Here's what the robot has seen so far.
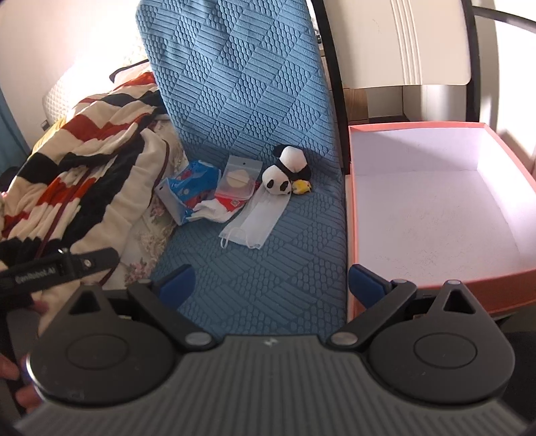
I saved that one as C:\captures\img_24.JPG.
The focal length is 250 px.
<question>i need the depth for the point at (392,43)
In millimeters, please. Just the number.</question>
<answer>344</answer>
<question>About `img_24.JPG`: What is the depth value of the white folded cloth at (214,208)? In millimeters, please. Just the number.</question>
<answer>481</answer>
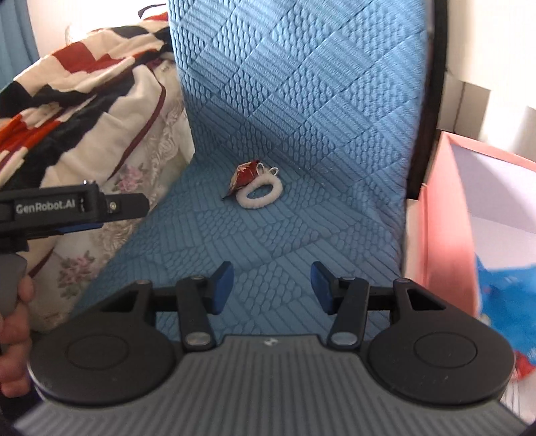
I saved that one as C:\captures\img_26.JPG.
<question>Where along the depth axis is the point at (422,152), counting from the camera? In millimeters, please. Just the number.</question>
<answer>280</answer>
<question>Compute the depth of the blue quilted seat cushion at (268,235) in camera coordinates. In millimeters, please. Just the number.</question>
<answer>294</answer>
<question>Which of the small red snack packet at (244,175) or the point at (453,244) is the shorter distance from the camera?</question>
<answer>point at (453,244)</answer>
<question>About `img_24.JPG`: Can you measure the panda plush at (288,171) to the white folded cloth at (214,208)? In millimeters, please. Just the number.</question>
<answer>162</answer>
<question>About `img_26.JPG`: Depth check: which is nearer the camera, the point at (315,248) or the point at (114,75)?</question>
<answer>point at (315,248)</answer>
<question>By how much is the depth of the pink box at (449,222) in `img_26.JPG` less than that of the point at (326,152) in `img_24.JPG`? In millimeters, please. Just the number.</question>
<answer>315</answer>
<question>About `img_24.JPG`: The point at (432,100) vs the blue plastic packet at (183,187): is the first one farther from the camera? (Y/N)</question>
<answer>Y</answer>
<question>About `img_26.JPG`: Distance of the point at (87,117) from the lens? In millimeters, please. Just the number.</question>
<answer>260</answer>
